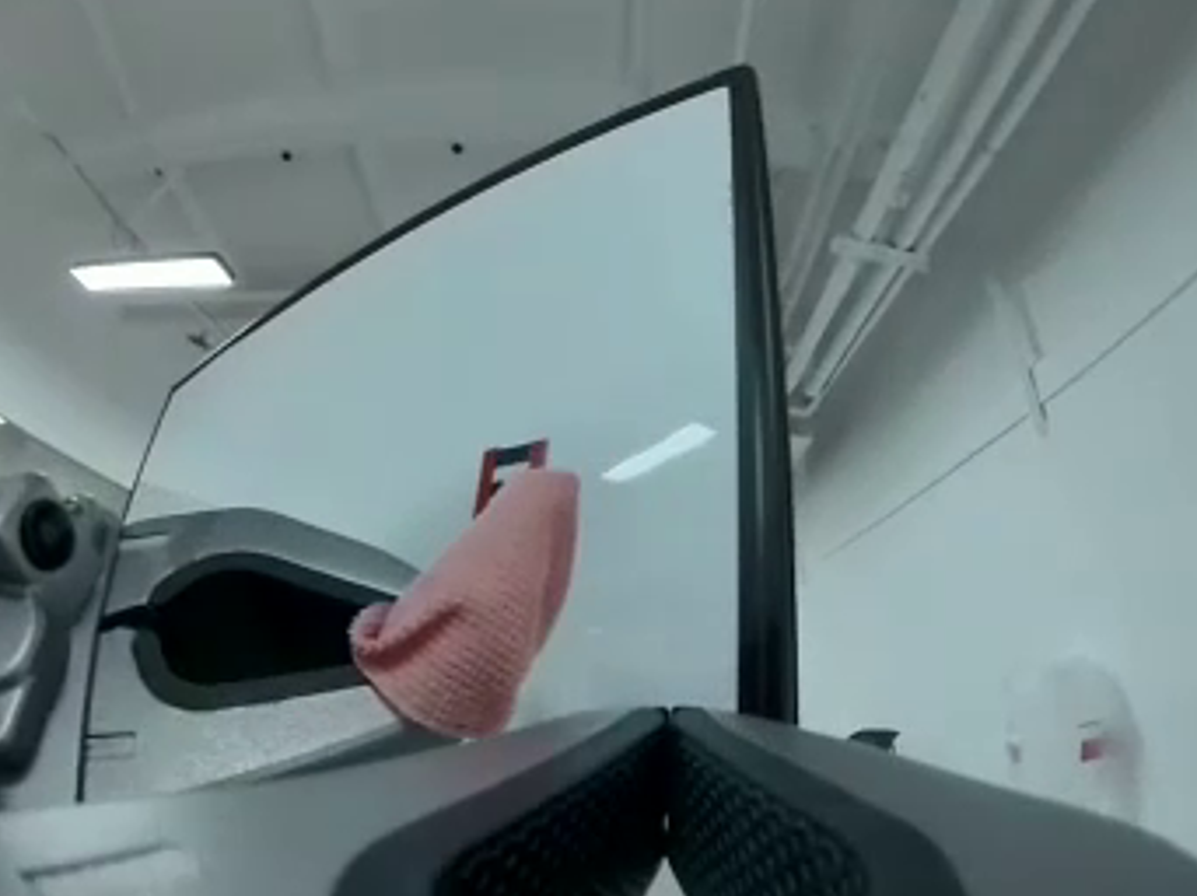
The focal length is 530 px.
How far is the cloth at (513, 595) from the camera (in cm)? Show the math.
True size ~ 7.0 cm
Edge pixels: (390, 710), (580, 534)
Apparent size = sqrt((580 - 390)**2 + (710 - 534)**2) = 259 px
Distance = focal length * true size / apparent size = 530 * 7.0 / 259 = 14.3 cm
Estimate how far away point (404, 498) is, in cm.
31.7
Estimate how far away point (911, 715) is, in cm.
202.6
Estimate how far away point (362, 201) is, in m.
2.754
